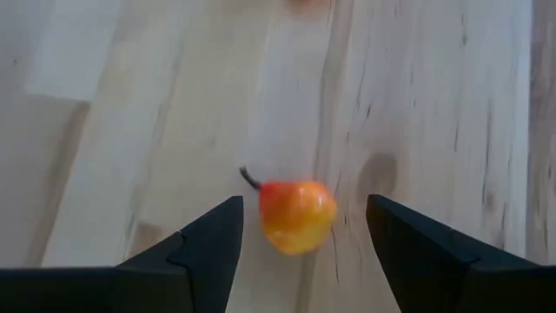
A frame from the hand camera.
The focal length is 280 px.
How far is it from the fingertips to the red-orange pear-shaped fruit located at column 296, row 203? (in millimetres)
6 millimetres
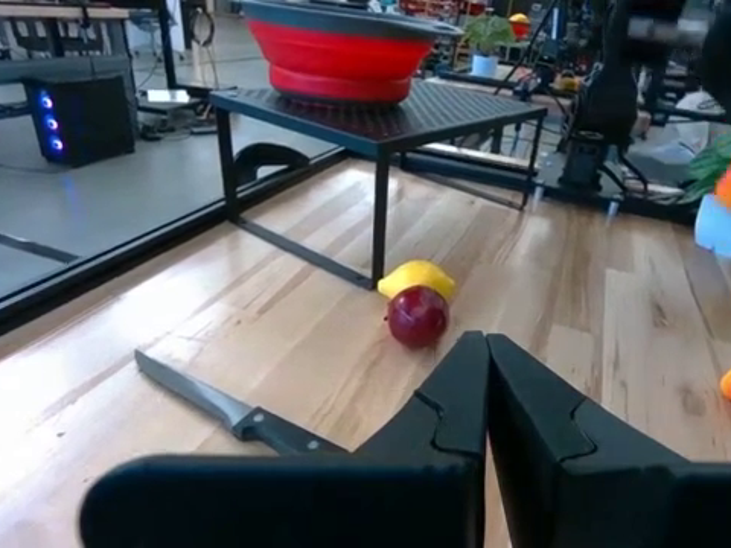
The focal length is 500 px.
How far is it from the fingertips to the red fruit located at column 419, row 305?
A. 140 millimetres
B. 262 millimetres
B
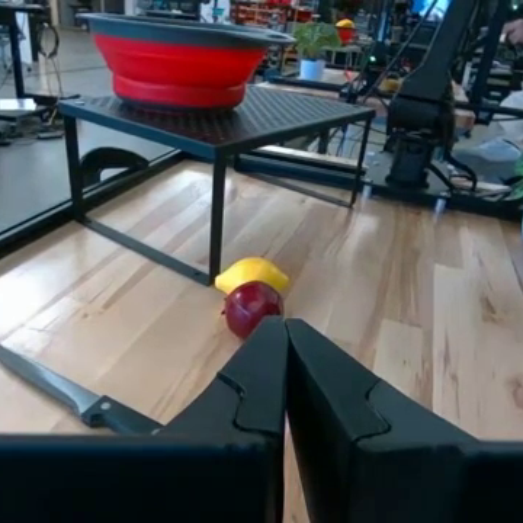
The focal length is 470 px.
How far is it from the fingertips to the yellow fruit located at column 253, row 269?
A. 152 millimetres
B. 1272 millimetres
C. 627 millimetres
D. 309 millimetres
D
